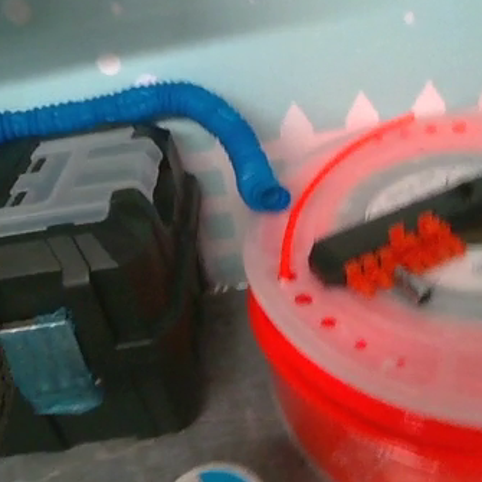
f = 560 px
how much do we shift the wrist sideways to center the fingers on the red spool located at 472,299
Roughly is fine.
=> 0.12 m right.
Forward gap along the gripper's pointing direction between gripper tips and the red spool located at 472,299? Roughly is fine.
=> 0.18 m.
